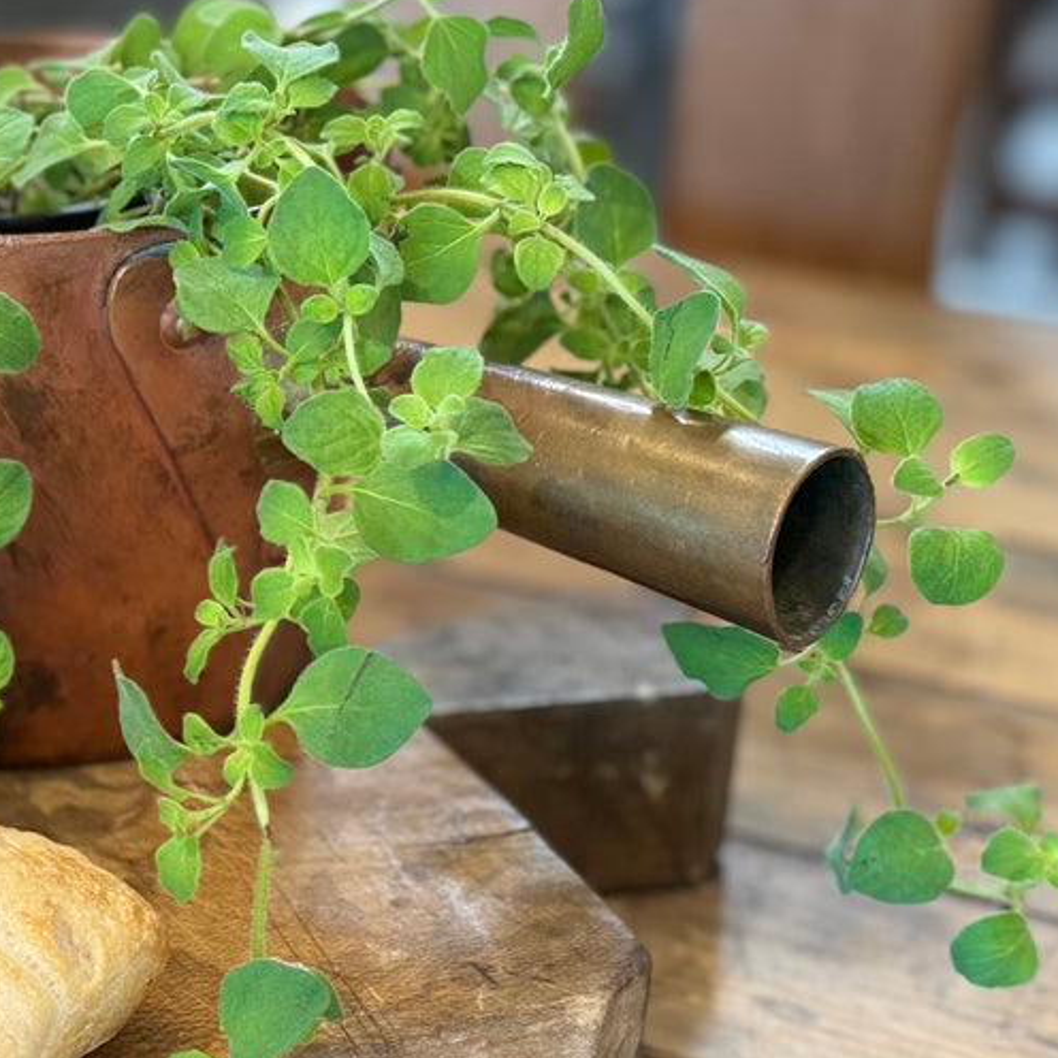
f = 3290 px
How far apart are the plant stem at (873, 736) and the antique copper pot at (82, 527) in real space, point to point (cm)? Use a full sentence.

Between the plant stem at (873, 736) and the antique copper pot at (82, 527), the distance is 15.3 centimeters.

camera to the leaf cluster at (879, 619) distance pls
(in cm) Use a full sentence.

Relative to the camera, the leaf cluster at (879, 619) sits at a depth of 59.6 centimeters.

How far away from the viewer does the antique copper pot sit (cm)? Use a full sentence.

The distance from the camera to the antique copper pot is 61.8 centimeters.

